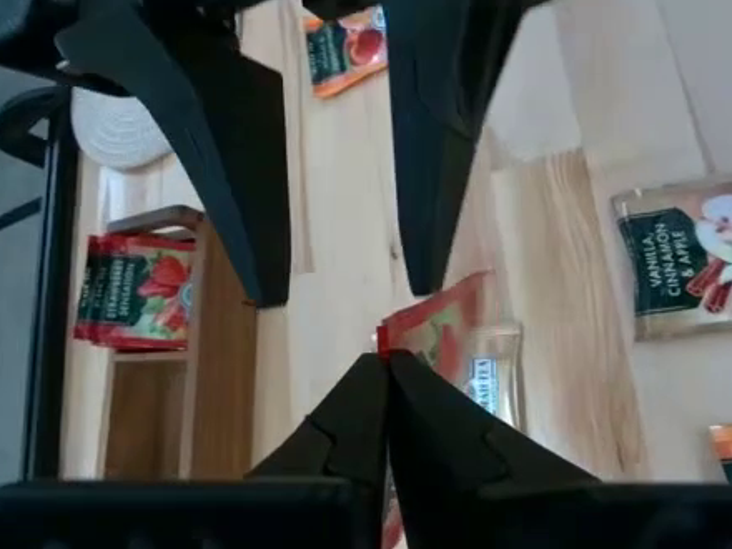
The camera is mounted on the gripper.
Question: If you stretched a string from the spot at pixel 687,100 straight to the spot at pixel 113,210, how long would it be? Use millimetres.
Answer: 398

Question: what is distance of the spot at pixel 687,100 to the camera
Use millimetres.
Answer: 242

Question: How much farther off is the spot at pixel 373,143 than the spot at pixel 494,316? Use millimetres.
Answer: 59

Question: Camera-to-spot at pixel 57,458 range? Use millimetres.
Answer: 402

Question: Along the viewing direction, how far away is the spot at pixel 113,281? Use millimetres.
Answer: 310

